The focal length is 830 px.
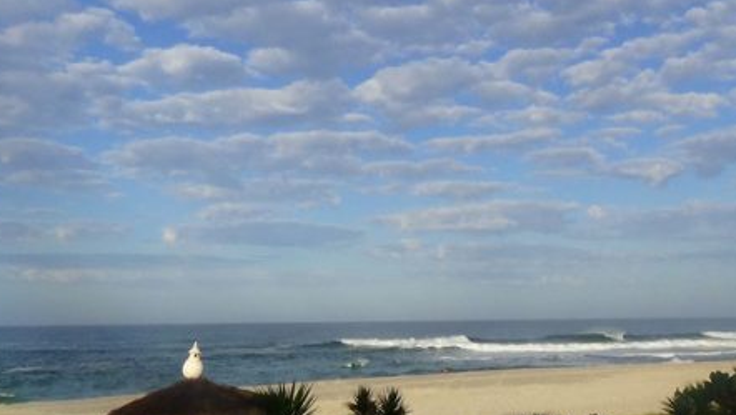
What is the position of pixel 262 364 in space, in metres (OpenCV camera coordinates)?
(-7.36, 10.95, 57.63)

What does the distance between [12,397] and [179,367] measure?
17306mm

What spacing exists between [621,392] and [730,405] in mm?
16656

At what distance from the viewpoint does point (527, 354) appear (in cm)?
6491

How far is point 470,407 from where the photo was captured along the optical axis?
23.5m

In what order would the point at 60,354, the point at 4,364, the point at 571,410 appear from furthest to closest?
1. the point at 60,354
2. the point at 4,364
3. the point at 571,410

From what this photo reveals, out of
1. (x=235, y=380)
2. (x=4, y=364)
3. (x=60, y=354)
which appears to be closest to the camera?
(x=235, y=380)

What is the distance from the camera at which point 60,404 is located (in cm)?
2985

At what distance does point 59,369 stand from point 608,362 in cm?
3510

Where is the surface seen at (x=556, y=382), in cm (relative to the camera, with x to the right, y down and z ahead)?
(730, 677, 3166)

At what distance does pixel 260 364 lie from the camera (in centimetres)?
5763

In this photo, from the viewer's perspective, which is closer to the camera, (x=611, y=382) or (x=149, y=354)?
(x=611, y=382)

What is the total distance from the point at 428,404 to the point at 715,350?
45363 millimetres

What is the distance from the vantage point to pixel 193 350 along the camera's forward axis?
9253mm

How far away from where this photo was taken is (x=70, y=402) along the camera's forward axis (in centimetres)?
3052

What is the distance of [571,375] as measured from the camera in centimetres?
3536

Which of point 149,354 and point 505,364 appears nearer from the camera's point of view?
point 505,364

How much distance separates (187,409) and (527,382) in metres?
25.4

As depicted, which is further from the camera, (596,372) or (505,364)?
(505,364)

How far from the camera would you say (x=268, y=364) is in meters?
57.4

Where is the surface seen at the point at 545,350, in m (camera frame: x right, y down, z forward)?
(15.18, 12.28, 70.27)

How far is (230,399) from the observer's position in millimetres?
8944

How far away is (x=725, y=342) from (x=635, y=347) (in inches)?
502
